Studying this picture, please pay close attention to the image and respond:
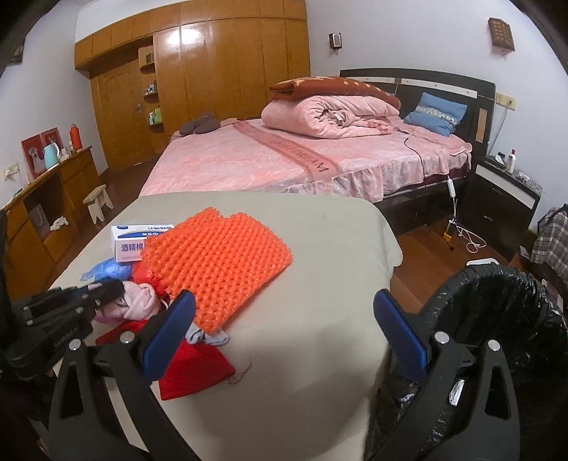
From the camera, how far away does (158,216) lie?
39.0cm

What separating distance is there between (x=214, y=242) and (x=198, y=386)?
0.483 ft

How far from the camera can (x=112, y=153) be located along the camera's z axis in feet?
8.668

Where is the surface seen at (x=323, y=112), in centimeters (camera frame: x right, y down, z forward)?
(19.4, -59.7, 95.8)

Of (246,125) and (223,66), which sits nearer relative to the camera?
(246,125)

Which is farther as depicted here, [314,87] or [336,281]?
[314,87]

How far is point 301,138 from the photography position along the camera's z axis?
3.362ft

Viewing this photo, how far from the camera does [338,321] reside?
200 millimetres

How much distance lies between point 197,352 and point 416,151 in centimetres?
117.2

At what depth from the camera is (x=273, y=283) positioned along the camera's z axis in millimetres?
246

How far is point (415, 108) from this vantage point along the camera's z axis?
1.405 meters

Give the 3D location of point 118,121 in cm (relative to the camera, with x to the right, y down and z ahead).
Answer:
(-272.2, -181.4, 241.2)

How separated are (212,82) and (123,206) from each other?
80.96 inches

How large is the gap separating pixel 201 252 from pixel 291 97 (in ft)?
3.309

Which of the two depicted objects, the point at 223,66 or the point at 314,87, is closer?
the point at 314,87

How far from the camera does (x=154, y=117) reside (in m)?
2.421

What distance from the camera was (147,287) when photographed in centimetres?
18.2

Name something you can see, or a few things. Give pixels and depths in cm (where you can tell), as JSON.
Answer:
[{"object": "black-lined trash bin", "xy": [497, 319]}, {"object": "dark nightstand", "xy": [504, 206]}, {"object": "small stool", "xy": [98, 202]}, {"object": "wooden dresser", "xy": [43, 206]}, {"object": "pink bed", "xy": [284, 160], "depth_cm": 78.6}]
